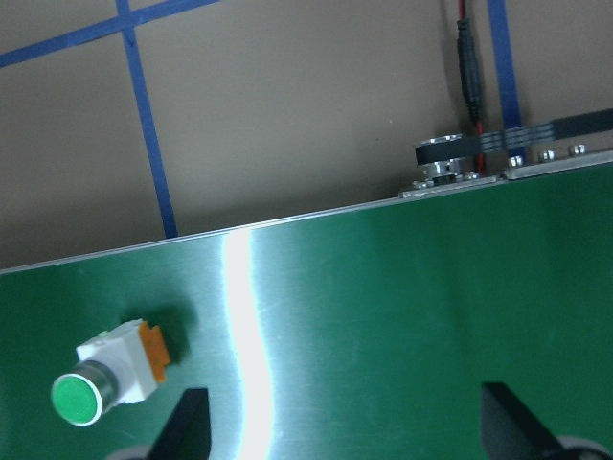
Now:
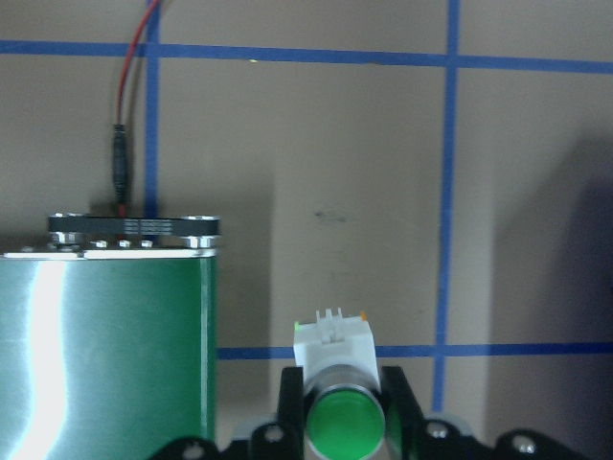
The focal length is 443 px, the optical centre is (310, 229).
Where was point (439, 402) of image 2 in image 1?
out of view
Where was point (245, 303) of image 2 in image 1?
out of view
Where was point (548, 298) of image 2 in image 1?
out of view
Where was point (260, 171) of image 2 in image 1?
out of view
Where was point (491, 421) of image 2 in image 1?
out of view
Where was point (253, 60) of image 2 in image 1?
out of view
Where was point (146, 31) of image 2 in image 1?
out of view
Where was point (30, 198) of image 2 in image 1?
[365, 141]
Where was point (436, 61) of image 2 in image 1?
out of view
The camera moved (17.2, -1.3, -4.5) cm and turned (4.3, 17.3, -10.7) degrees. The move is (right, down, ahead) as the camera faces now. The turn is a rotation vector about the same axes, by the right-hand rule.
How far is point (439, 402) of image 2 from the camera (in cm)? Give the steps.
Match in image 1: out of view, so can't triangulate
Estimated depth ≈ 37.9 cm
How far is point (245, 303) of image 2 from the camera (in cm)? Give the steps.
Match in image 1: out of view, so can't triangulate
Estimated depth ≈ 36.0 cm
